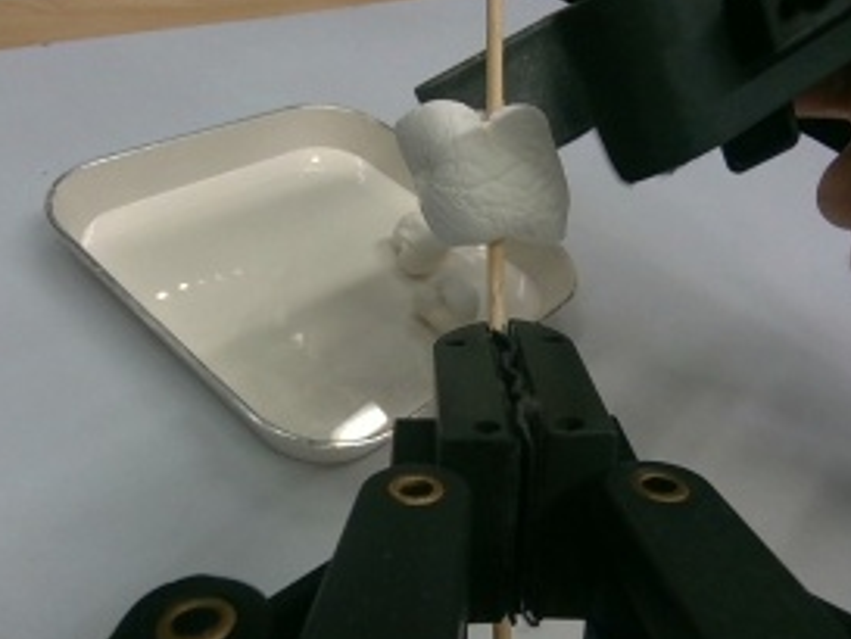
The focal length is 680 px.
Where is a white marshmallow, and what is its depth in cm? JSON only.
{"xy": [484, 163], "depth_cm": 13.7}
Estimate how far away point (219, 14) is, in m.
0.428
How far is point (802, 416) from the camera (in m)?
0.269
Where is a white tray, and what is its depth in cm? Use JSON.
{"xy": [229, 222], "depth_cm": 26.0}
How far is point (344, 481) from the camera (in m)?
0.197
